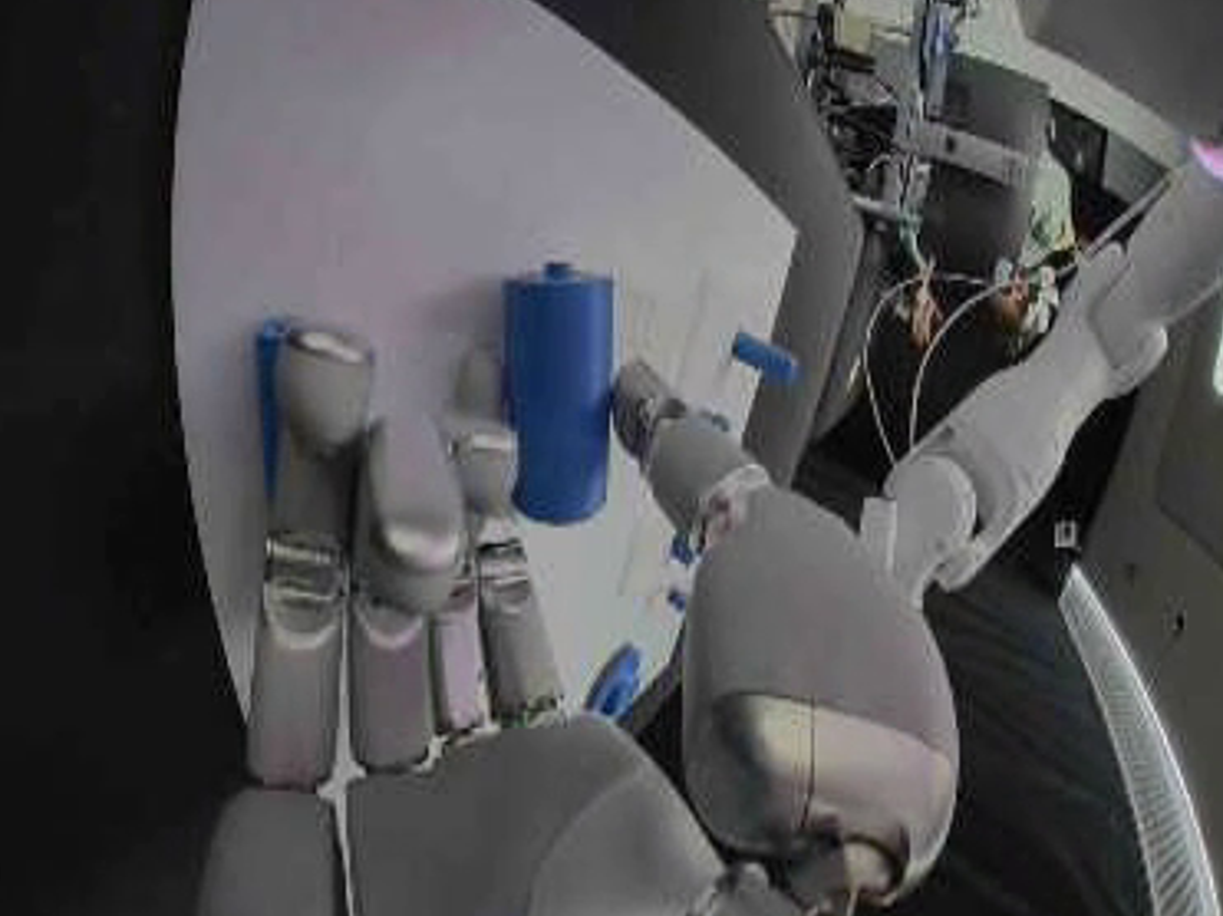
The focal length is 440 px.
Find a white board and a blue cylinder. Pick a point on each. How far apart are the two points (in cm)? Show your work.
White board: pixel (380, 133), depth ~ 9.1 cm
Blue cylinder: pixel (555, 317), depth ~ 11.9 cm
Difference in the image plane ~ 5.3 cm
Depth difference = 11.9 - 9.1 = 2.8 cm
Total distance = sqrt(difference in the image plane**2 + depth difference**2) = sqrt(5.3**2 + 2.8**2) = 6.0 cm
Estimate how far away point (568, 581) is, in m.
0.23
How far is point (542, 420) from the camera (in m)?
0.13
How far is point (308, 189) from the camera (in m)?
0.08
